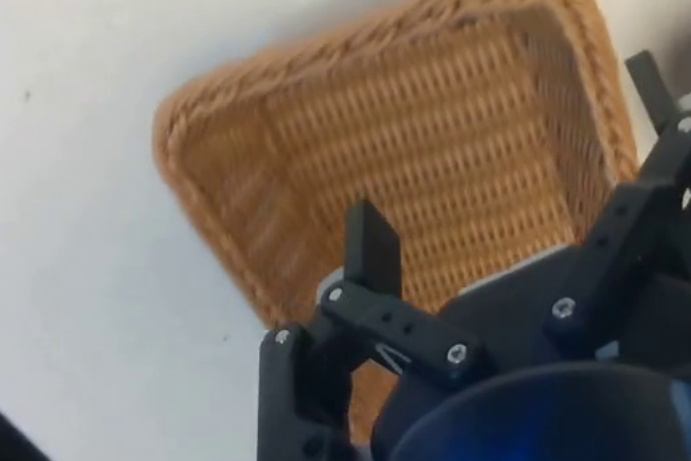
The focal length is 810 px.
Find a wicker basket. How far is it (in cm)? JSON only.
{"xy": [465, 107], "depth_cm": 39.8}
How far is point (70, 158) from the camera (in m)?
0.431
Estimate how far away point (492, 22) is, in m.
0.370
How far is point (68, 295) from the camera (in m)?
0.495
